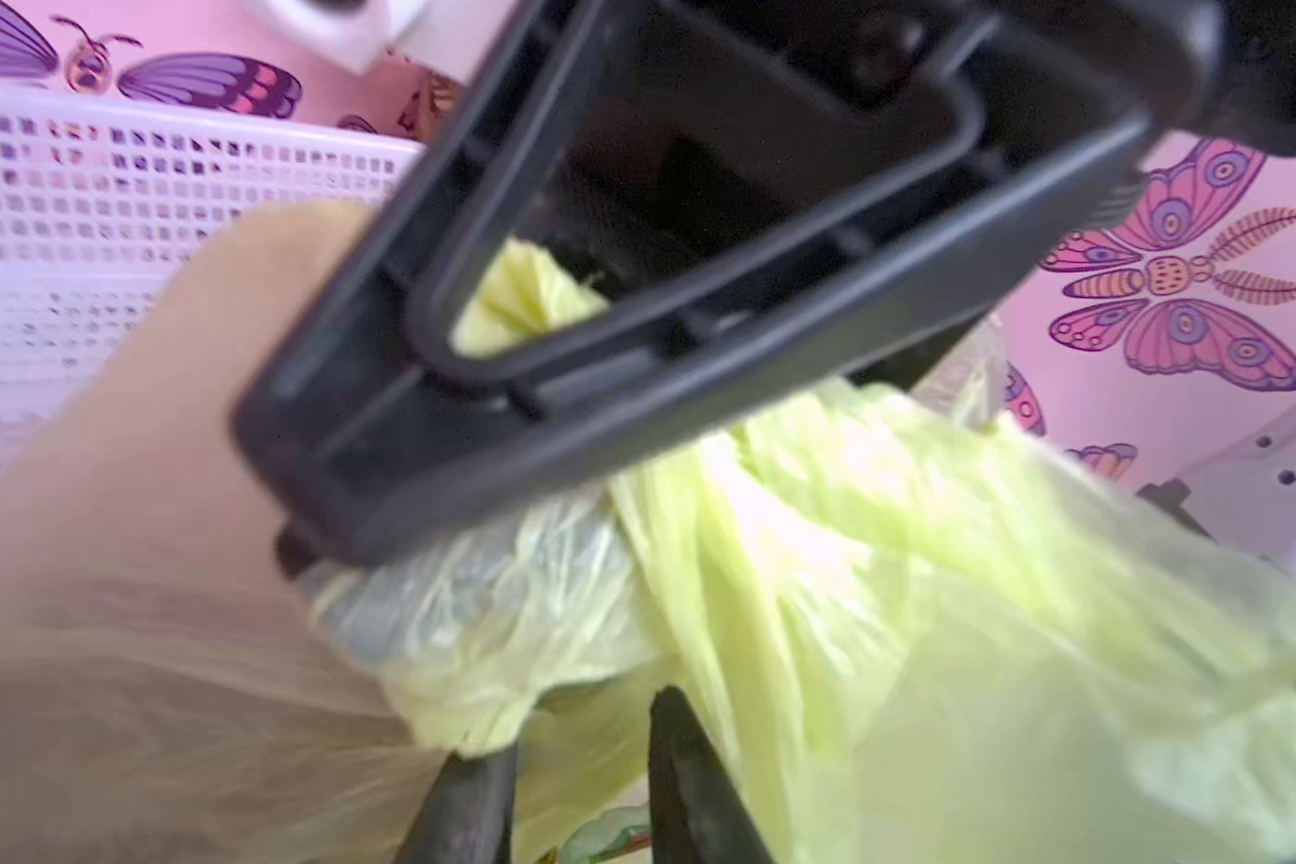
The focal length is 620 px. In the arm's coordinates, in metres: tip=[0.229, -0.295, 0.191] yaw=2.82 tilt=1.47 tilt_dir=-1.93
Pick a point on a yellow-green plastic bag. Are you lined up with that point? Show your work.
Yellow-green plastic bag: pixel (852, 594)
Spot straight below the gripper: (589, 720)
Offset right in the picture ≈ 0.022 m
Offset up in the picture ≈ -0.002 m
Picture right, in the arm's axes = (cos(yaw), sin(yaw)) = (cos(2.82), sin(2.82)) = (-0.949, 0.316)
Picture up, in the arm's axes = (-sin(yaw), cos(yaw)) = (-0.316, -0.949)
Move = offset right · picture right + offset up · picture up = 0.022 · (-0.949, 0.316) + (-0.002) · (-0.316, -0.949) = (-0.020, 0.009) m
Goal = tip + move = (0.229, -0.295) + (-0.020, 0.009) = (0.209, -0.286) m
Length of the move = √((-0.020)² + 0.009²) = 0.022 m
Lined up (within 0.02 m)? 0.022 ≥ 0.02, so no
